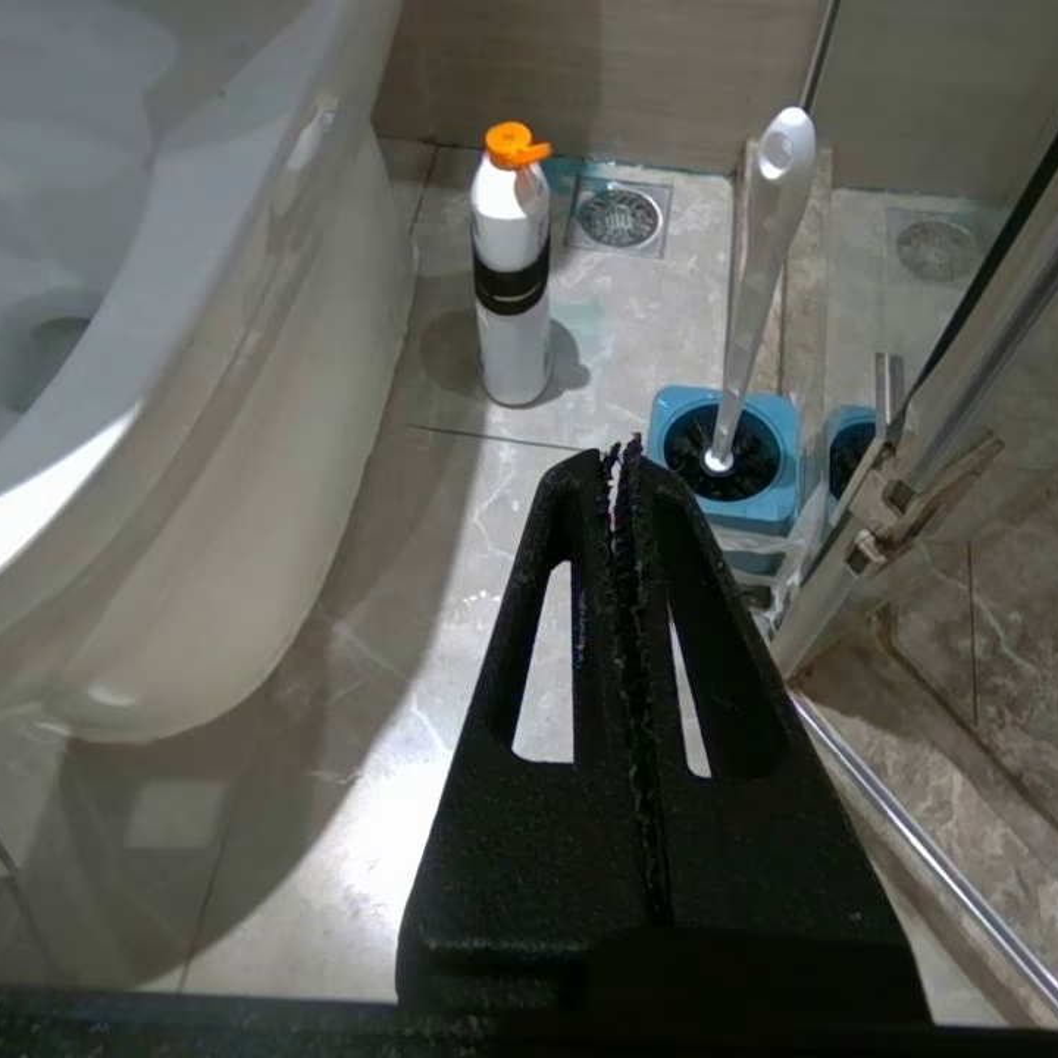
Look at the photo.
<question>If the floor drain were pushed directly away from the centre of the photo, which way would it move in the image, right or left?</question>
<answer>right</answer>
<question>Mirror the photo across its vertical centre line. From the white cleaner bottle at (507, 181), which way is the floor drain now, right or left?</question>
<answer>left</answer>
